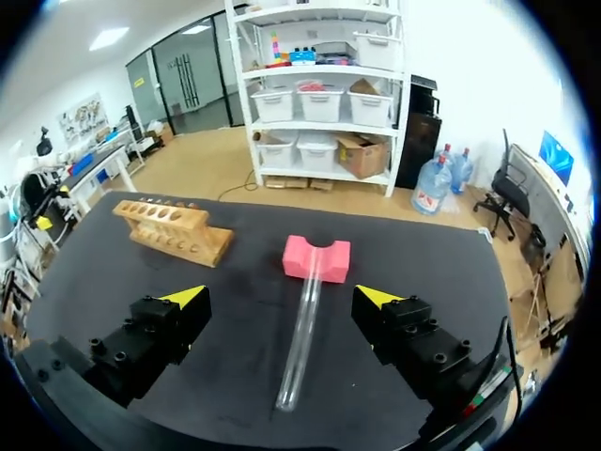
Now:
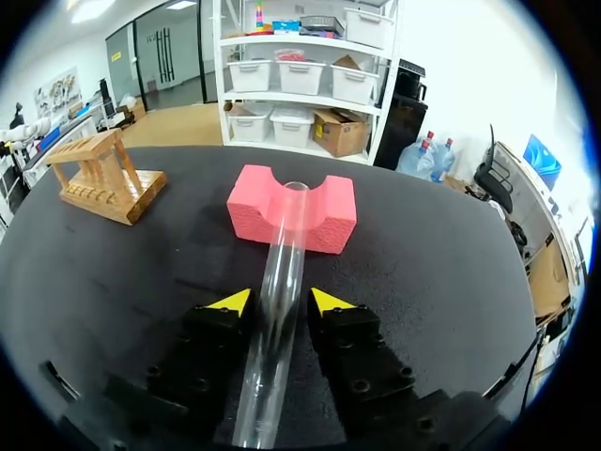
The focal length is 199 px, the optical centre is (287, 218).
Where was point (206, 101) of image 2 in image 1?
[232, 124]
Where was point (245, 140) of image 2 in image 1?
[275, 167]
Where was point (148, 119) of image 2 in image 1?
[178, 144]
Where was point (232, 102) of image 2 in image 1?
[260, 132]
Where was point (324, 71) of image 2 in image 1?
[342, 99]
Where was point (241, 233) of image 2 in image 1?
[288, 273]
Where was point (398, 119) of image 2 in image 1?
[416, 135]
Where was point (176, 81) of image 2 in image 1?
[200, 105]
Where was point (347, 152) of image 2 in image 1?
[370, 173]
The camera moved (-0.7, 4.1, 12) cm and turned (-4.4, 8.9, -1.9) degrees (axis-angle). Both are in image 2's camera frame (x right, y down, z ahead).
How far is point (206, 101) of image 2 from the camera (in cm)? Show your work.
Same point in image 1: (232, 124)
Lens distortion: too large to triangulate
Depth ≈ 282.6 cm
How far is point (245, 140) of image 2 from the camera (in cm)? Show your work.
Same point in image 1: (275, 167)
Lens distortion: too large to triangulate
Depth ≈ 145.2 cm
